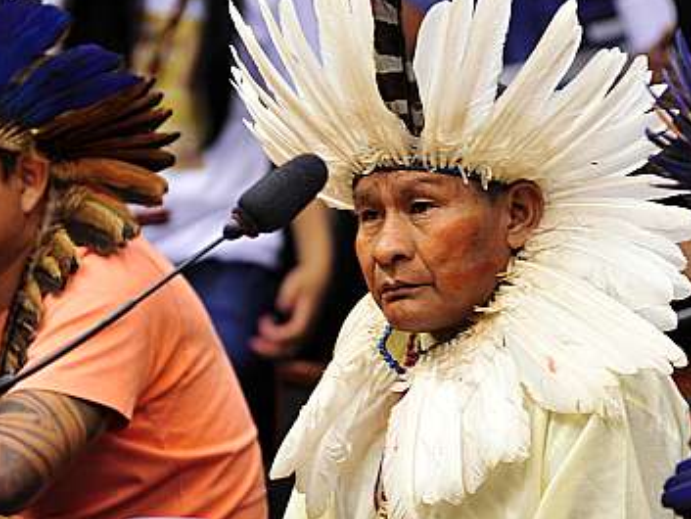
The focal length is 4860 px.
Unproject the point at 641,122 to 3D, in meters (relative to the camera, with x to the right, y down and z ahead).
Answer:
(0.43, -0.20, 7.03)

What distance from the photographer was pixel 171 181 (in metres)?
11.1

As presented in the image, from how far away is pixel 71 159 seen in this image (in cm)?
848

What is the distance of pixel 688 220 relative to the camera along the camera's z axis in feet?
23.1

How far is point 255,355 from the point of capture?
11.2 metres

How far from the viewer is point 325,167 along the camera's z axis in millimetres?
6931

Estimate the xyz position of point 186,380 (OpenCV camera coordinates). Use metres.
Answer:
(-0.28, 0.21, 8.48)

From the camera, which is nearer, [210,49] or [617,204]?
[617,204]

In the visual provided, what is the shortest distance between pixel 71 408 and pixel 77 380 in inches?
2.1

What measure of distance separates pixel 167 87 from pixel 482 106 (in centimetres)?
430

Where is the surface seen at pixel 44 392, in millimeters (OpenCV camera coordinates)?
(-488, 216, 7886)

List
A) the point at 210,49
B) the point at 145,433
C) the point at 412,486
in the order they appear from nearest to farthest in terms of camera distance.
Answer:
the point at 412,486
the point at 145,433
the point at 210,49

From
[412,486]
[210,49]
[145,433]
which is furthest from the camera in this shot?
[210,49]

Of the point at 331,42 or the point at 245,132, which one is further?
the point at 245,132

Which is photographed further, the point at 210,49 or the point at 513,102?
the point at 210,49

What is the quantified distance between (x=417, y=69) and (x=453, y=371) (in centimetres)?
44

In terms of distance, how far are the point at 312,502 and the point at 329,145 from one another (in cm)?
53

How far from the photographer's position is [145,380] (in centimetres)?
827

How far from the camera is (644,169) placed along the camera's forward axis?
7.39 metres

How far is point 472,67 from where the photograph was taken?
6.93m

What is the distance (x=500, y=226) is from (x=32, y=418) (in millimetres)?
1030

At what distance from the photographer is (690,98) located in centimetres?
705

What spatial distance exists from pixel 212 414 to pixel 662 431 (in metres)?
1.77
